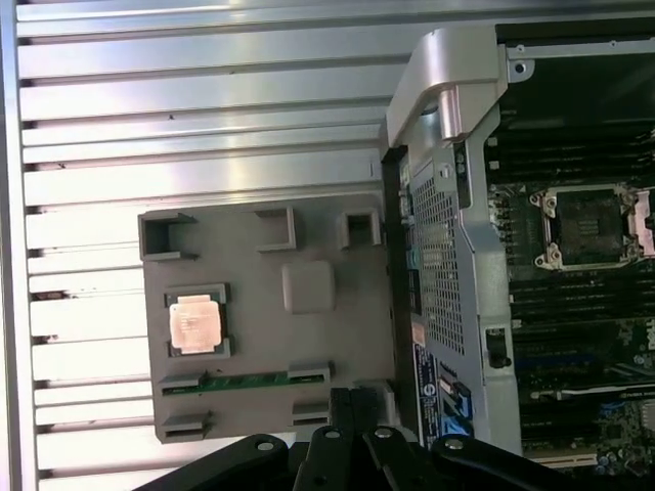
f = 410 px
Query: Would rotating the camera to the left push the cpu further from the centre of view?
Result: no
Query: Assuming x increases rightward, does the cpu have a smaller x-coordinate than the image's centre pixel?
Result: yes
